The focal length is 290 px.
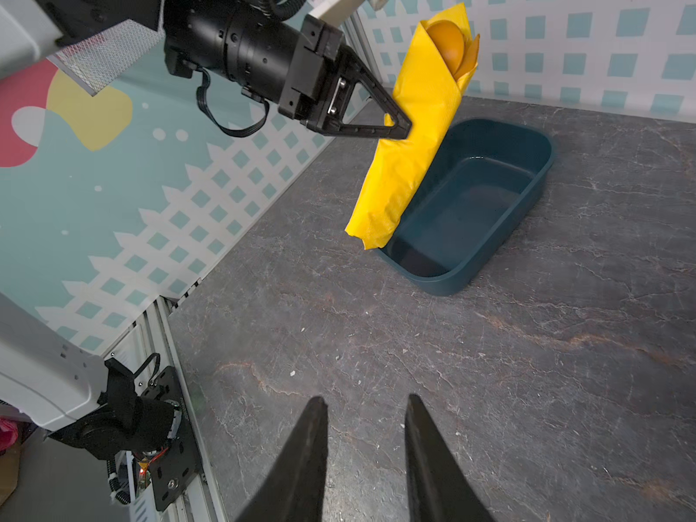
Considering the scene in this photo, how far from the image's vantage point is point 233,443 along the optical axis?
41.7 cm

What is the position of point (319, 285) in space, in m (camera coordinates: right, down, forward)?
(-0.044, 0.037, 0.485)

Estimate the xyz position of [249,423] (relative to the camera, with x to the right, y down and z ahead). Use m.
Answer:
(-0.133, 0.209, 0.420)

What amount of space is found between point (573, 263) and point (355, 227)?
0.253m

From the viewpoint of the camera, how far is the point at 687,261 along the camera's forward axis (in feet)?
0.880

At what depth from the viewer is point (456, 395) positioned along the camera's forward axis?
312 millimetres

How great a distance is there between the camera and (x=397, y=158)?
0.266 meters

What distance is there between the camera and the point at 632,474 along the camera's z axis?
0.225 metres

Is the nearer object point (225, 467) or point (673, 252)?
point (673, 252)

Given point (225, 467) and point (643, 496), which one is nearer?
point (643, 496)

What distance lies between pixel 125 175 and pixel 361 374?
0.554 metres

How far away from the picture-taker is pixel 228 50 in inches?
8.97

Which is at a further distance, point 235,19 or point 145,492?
point 145,492

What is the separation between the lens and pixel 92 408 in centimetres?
34.8

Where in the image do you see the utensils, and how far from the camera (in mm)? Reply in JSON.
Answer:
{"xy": [450, 43], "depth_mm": 235}

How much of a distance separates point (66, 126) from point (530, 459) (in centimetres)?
76.5

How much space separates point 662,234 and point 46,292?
94.1 centimetres

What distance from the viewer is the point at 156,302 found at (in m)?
0.689
